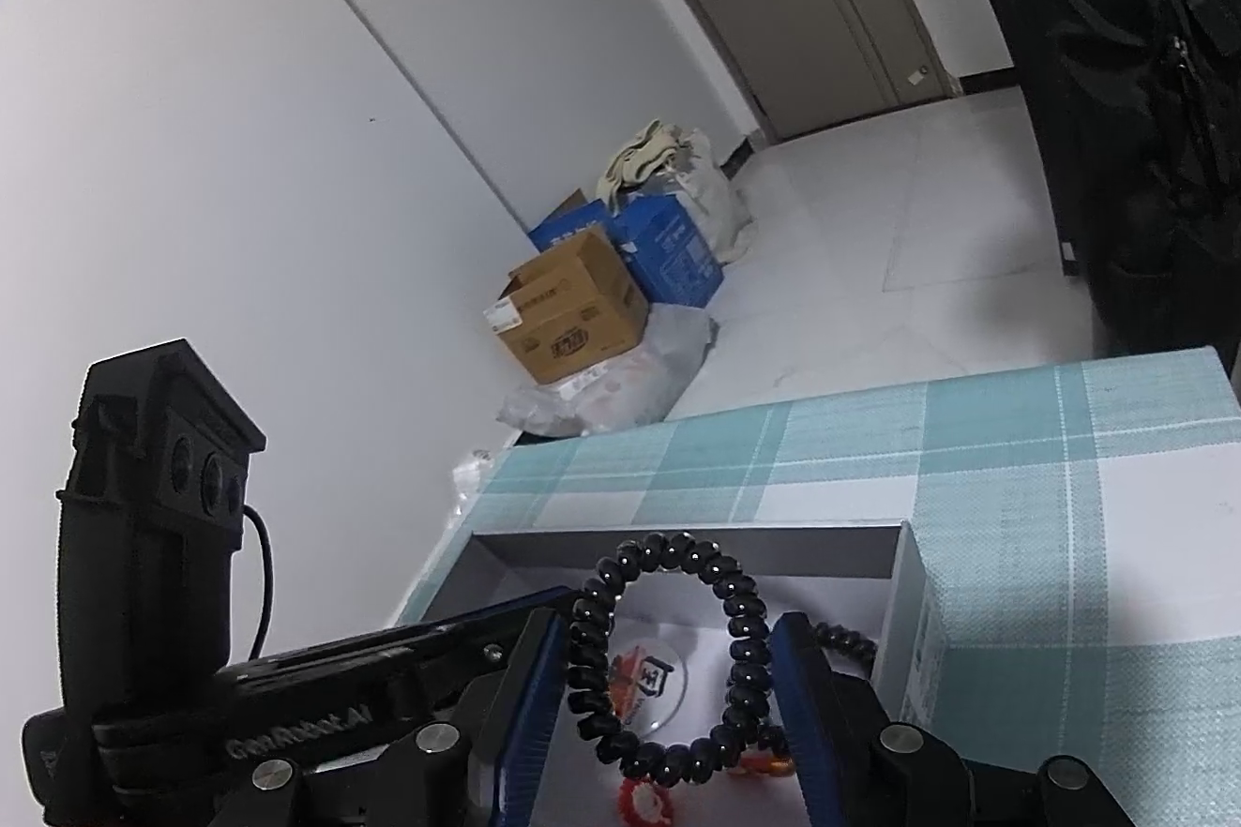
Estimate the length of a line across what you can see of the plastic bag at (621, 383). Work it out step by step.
Real span ≈ 42.6 cm
Endpoints: (540, 434), (713, 327)
Apparent span = √((713 − 540)² + (434 − 327)²) = 203 px
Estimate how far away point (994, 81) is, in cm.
152.4
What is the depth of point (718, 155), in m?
2.003
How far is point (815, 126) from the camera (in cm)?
203.3
